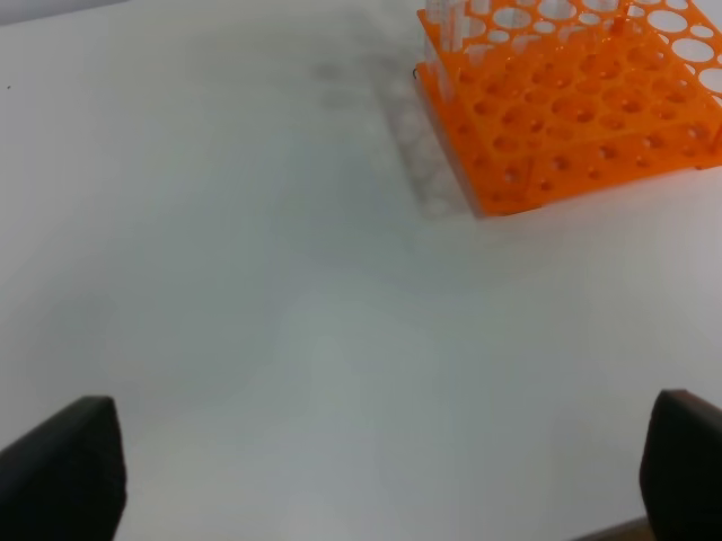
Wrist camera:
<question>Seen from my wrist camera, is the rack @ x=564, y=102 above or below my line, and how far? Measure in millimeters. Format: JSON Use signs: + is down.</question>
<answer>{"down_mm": -8}</answer>
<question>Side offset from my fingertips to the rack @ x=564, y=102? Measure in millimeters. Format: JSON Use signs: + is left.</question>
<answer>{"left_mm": -119}</answer>
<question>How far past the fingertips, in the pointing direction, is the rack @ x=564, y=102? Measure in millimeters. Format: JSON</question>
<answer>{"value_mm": 329}</answer>
